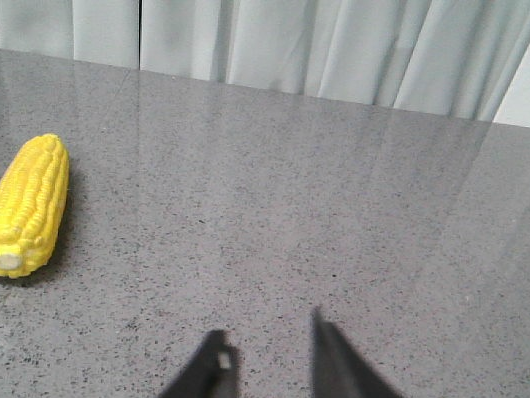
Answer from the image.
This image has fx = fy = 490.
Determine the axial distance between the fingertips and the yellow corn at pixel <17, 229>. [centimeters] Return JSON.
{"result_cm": 20.2}
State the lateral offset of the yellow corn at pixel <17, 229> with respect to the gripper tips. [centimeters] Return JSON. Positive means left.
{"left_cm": 16.4}
